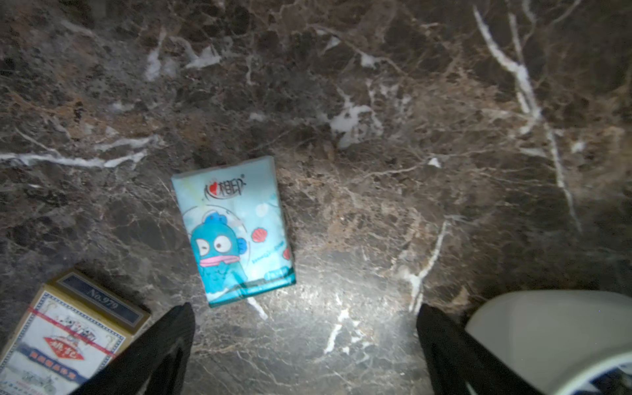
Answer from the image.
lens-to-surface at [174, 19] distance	12.3 centimeters
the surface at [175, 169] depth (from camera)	13.9 centimeters
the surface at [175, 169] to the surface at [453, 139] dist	18.0 centimeters
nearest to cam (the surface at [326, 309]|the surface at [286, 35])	the surface at [286, 35]
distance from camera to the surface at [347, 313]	16.6 centimeters
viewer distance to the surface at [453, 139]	14.5 centimeters
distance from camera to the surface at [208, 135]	13.7 centimeters
